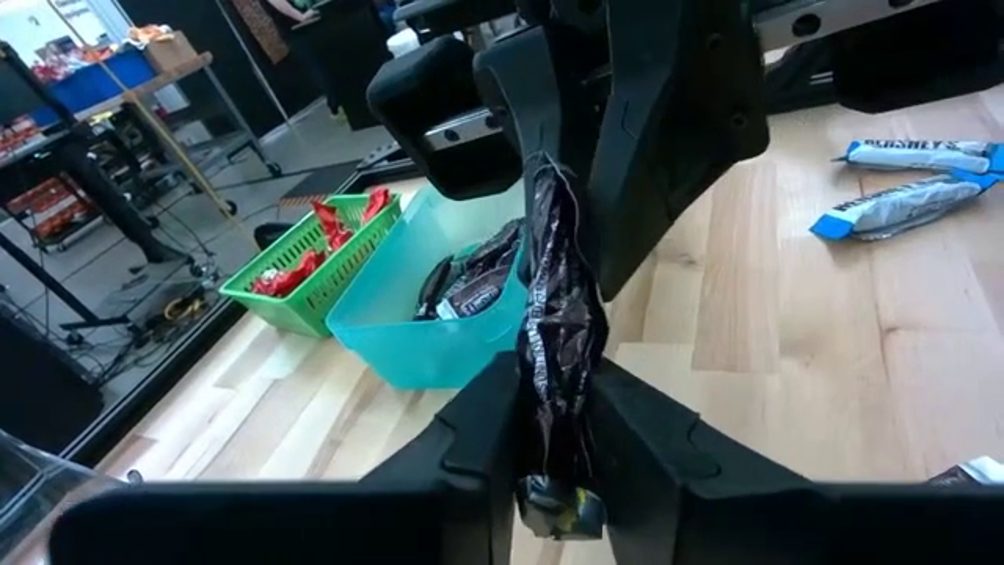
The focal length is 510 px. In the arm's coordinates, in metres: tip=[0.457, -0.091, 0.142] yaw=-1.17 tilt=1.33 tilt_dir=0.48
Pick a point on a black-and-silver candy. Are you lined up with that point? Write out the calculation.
Black-and-silver candy: pixel (559, 338)
Where the gripper would land, going straight down: (553, 375)
Gap right in the image: about 0.004 m
Gap up in the image: about -0.006 m, after correcting for the viewing angle (in raw pixels, the point is above the landing spot)
Image right, in the arm's axes = (cos(yaw), sin(yaw)) = (cos(-1.17), sin(-1.17)) = (0.390, -0.921)
Image up, in the arm's axes = (-sin(yaw), cos(yaw)) = (0.921, 0.390)
Move = gap right * image right + gap up * image up = 0.004 * (0.390, -0.921) + (-0.006) * (0.921, 0.390) = (-0.004, -0.006) m
Target = tip + move = (0.457, -0.091) + (-0.004, -0.006) = (0.453, -0.097) m
Distance to move = sqrt((-0.004)^2 + (-0.006)^2) = 0.007 m
Lined up (within 0.02 m)? 0.007 < 0.02, so yes
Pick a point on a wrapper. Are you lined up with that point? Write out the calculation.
Wrapper: pixel (552, 465)
Where the gripper would land, going straight down: (553, 375)
Gap right in the image: about -0.001 m
Gap up in the image: about -0.027 m
Image right, in the arm's axes = (cos(yaw), sin(yaw)) = (cos(-1.17), sin(-1.17)) = (0.390, -0.921)
Image up, in the arm's axes = (-sin(yaw), cos(yaw)) = (0.921, 0.390)
Move = gap right * image right + gap up * image up = -0.001 * (0.390, -0.921) + (-0.027) * (0.921, 0.390) = (-0.025, -0.010) m
Target = tip + move = (0.457, -0.091) + (-0.025, -0.010) = (0.432, -0.101) m
Distance to move = sqrt((-0.025)^2 + (-0.010)^2) = 0.027 m
Lined up (within 0.02 m)? 0.027 >= 0.02, so no
